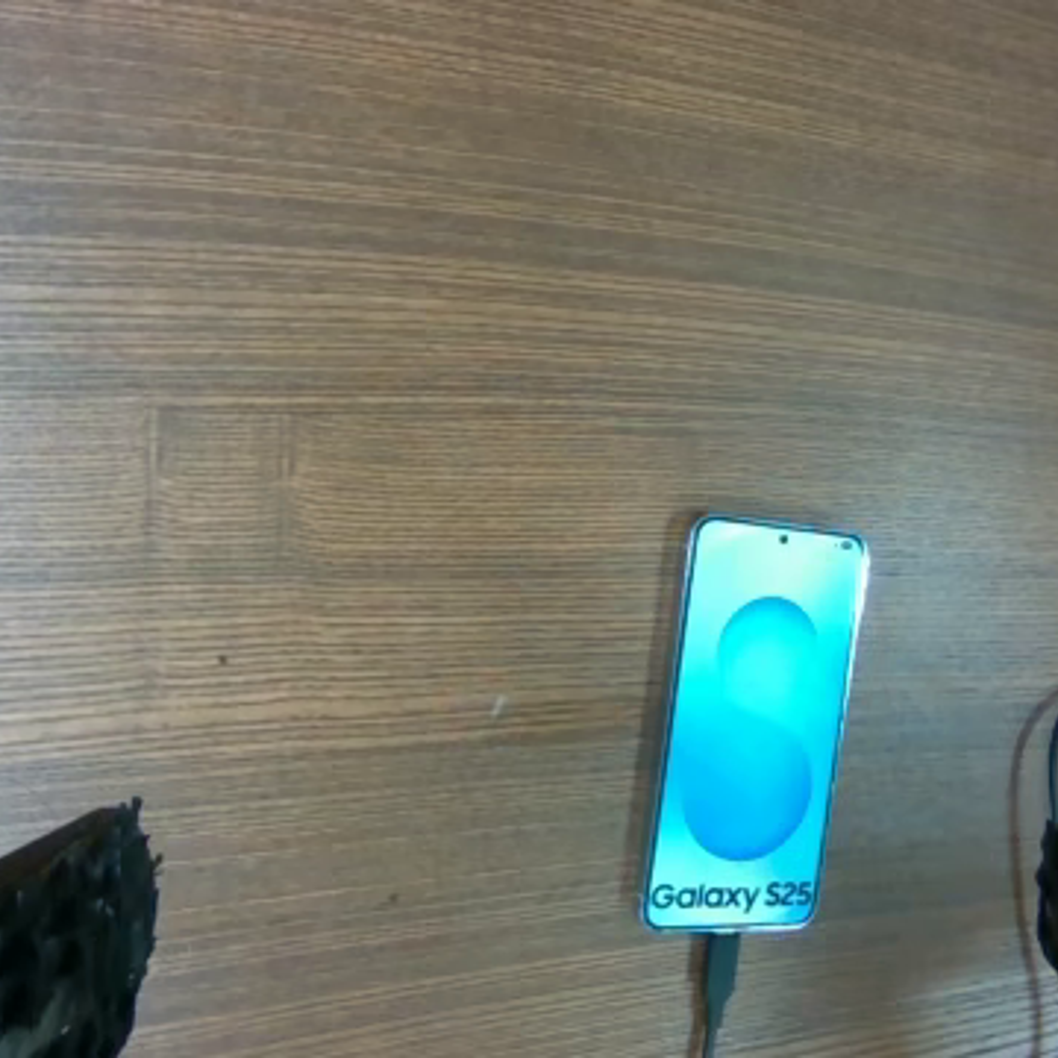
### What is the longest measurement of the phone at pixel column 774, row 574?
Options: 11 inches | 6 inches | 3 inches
6 inches

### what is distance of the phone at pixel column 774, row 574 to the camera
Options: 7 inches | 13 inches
13 inches

